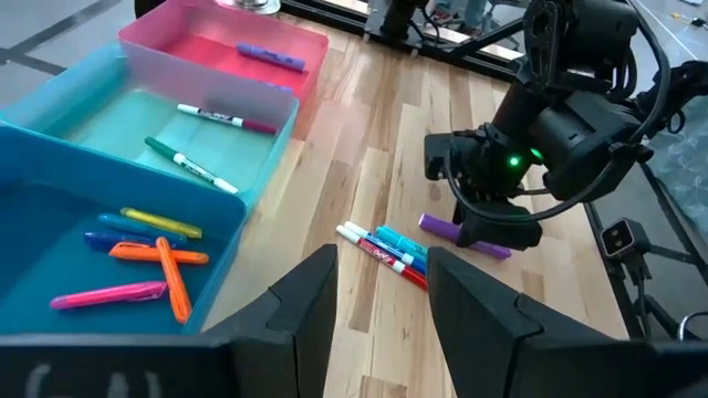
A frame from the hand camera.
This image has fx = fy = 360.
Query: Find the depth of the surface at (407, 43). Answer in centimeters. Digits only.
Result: 75.3
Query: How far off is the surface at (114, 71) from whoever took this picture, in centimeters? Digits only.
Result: 46.8
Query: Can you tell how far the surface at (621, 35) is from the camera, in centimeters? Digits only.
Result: 28.7
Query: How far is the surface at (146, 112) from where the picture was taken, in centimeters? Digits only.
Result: 47.5
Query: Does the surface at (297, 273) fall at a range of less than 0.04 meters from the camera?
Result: no
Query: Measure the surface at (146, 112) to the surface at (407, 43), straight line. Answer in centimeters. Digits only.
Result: 52.3
